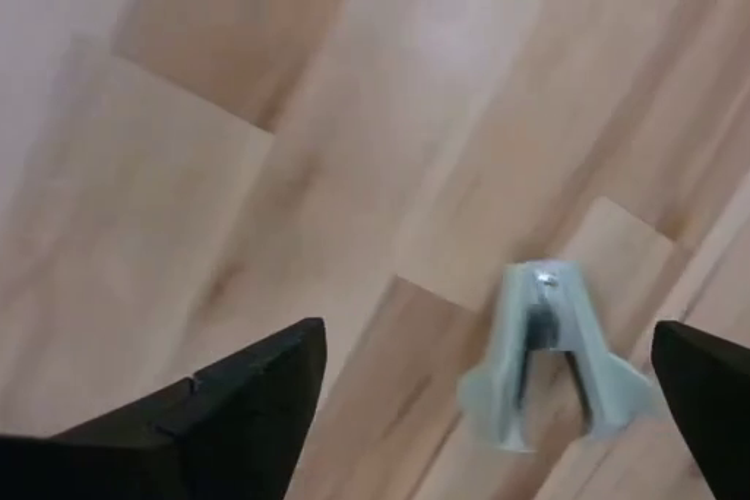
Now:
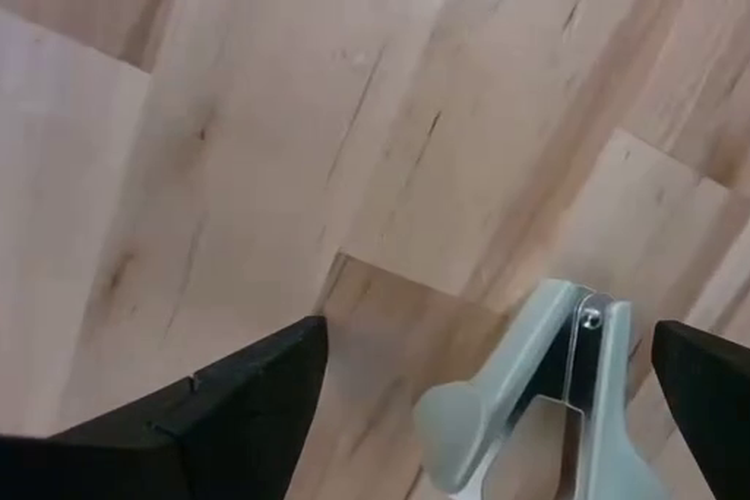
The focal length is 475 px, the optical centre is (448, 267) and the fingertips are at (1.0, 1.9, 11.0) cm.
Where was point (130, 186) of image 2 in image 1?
[244, 218]
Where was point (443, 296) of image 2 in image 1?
[467, 312]
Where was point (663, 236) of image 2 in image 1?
[628, 273]
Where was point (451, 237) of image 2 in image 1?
[477, 267]
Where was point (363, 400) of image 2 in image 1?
[398, 397]
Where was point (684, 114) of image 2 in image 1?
[646, 190]
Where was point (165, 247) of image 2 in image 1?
[263, 266]
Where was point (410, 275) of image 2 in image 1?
[446, 295]
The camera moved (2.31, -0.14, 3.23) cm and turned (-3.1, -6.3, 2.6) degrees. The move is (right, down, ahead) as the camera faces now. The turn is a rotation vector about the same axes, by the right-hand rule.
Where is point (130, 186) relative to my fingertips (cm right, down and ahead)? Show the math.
Same point in image 1: (244, 218)
Lens distortion: small
Corrected for the turn = (244, 218) rotated by (3.1, 6.3, -2.6) degrees = (300, 202)
Parallax in x = 300 - 130 = 170 px
Pixels from centre = 300 - 448 = -148 px
Depth = (focal length × move right - pixels from centre × move ahead) / parallax = (475 × 2.31 - (-148) × 3.23) / 170 = (1097.25 - (-478.04)) / 170 = 1575.29 / 170 = 9.3 cm
Right of the camera = (x - centre x) × depth / focal length = (130 - 448) × 9.3 / 475 = -6.2 cm
Down from the camera = (y - centre y) × depth / focal length = (186 - 267) × 9.3 / 475 = -1.6 cm
Offset = (right, down, depth) - fingertips = (-6.2, -1.6, 9.3) - (1.0, 1.9, 11.0) = (-7.2, -3.5, -1.7) cm
Between the fingers? no
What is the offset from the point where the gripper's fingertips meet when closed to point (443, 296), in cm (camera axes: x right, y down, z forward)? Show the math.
Same point in image 1: (467, 312)
Lens distortion: small
Corrected for the turn = (467, 312) rotated by (3.1, 6.3, -2.6) degrees = (521, 284)
Parallax in x = 521 - 443 = 78 px
Pixels from centre = 521 - 448 = 73 px
Depth = (focal length × move right - pixels from centre × move ahead) / parallax = (475 × 2.31 - 73 × 3.23) / 78 = (1097.25 - 235.79) / 78 = 861.46 / 78 = 11.0 cm
Right of the camera = (x - centre x) × depth / focal length = (443 - 448) × 11.0 / 475 = -0.1 cm
Down from the camera = (y - centre y) × depth / focal length = (296 - 267) × 11.0 / 475 = 0.7 cm
Offset = (right, down, depth) - fingertips = (-0.1, 0.7, 11.0) - (1.0, 1.9, 11.0) = (-1.1, -1.2, 0.0) cm
Between the fingers? maybe
